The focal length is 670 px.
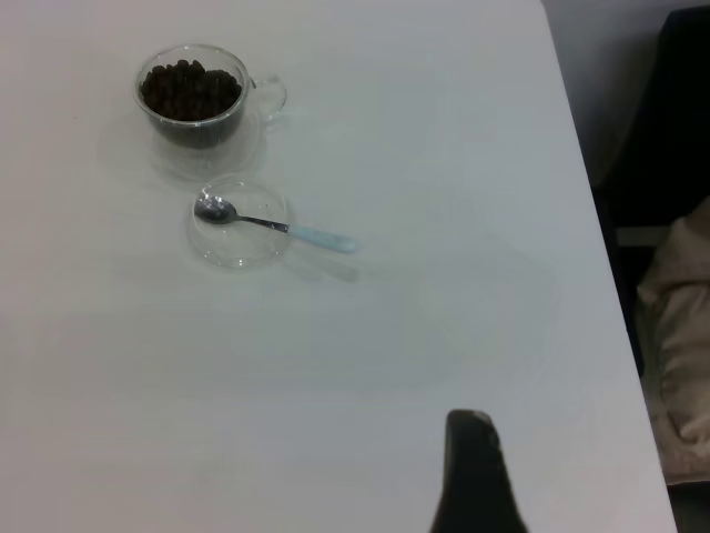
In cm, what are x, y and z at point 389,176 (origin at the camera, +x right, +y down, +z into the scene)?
(3.5, -8.5, 58.5)

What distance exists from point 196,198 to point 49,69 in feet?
0.665

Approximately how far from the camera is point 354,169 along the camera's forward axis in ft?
1.923

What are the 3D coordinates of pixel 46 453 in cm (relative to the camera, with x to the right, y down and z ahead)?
(-20.0, 11.9, 44.9)

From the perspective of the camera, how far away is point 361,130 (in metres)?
0.609

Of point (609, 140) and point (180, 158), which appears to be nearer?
point (180, 158)

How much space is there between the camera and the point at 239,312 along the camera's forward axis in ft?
1.675

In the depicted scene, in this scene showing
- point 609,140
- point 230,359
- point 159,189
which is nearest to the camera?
point 230,359

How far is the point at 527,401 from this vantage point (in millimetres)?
489

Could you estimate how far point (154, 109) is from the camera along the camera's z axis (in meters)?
0.514

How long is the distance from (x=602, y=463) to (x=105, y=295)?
37.7 centimetres

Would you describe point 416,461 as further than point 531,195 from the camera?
No

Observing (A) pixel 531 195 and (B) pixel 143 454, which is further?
(A) pixel 531 195

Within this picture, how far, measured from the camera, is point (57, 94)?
606 millimetres

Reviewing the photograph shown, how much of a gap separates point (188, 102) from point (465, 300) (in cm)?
26.2

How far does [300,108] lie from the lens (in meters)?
0.618

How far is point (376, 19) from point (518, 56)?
0.479 ft

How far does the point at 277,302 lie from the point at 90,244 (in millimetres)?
155

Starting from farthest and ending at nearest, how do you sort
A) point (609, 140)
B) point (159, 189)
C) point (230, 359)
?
point (609, 140), point (159, 189), point (230, 359)

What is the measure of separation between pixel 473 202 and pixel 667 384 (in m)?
0.410

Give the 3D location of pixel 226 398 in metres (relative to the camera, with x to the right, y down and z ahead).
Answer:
(-0.086, 0.088, 0.476)

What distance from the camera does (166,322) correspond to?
0.502 m

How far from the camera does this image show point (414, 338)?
509 mm
